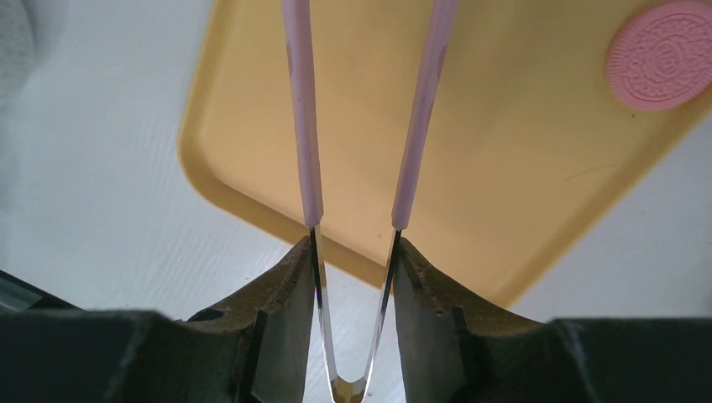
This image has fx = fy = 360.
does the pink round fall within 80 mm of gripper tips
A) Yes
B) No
B
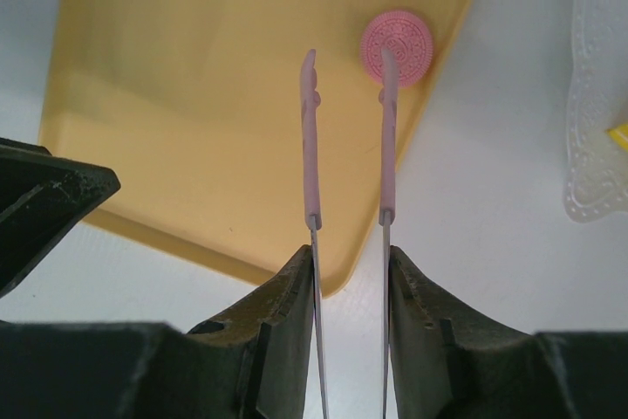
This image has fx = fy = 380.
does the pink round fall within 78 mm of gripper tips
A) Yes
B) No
B
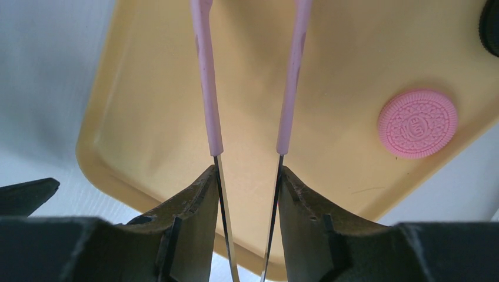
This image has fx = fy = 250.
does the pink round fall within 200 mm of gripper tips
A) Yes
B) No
A
